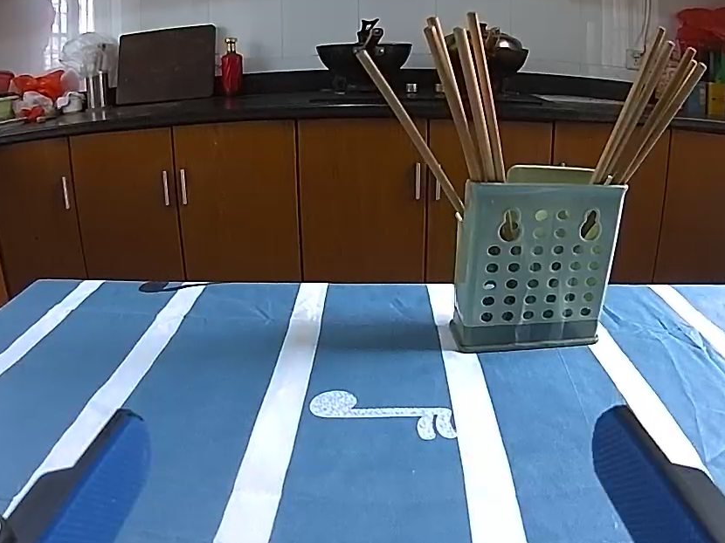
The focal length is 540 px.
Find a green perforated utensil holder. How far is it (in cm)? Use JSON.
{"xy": [538, 235], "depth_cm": 39.8}
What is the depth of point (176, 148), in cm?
149.2
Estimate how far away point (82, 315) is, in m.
0.48
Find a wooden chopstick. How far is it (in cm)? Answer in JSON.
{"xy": [474, 163], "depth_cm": 36.8}
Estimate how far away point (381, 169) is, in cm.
152.5
